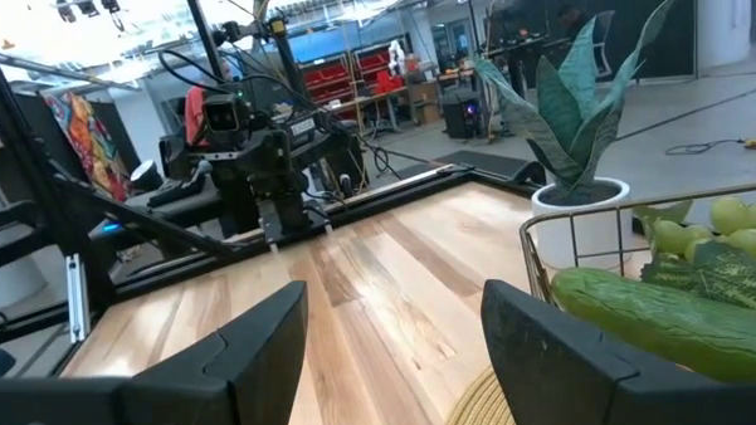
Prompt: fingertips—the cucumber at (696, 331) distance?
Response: Roughly 7.2in.

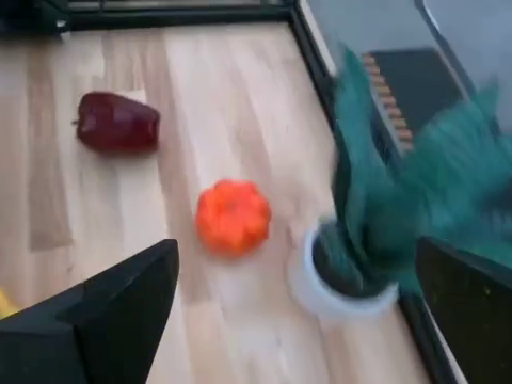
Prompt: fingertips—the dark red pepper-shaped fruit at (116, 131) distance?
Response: Roughly 11.9in.

